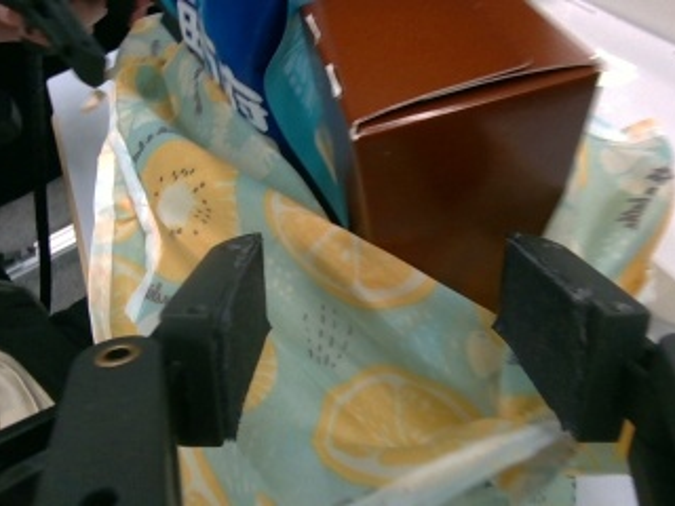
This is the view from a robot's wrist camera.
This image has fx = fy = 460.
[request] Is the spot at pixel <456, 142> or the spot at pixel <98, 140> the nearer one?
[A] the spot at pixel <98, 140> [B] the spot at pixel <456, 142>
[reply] [B]
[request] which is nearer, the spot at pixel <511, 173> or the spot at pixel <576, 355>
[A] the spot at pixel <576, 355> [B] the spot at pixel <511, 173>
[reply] [A]
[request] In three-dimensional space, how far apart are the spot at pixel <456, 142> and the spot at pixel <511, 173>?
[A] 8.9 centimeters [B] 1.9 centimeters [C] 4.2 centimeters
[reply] [B]
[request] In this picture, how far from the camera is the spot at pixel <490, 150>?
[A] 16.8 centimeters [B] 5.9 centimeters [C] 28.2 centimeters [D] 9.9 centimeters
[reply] [D]
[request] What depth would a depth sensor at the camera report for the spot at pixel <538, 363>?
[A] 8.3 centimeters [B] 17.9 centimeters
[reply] [A]
